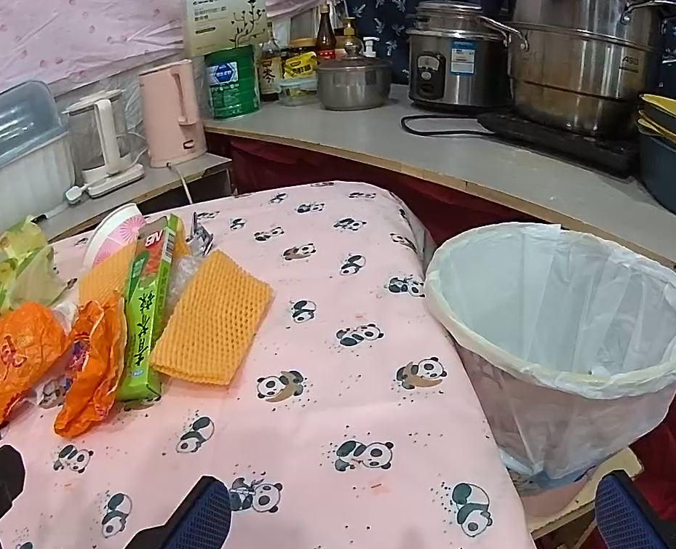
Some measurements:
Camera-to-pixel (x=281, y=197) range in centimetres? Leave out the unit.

63.5

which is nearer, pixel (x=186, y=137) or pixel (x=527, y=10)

pixel (x=527, y=10)

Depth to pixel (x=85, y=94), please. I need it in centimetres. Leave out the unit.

98.5

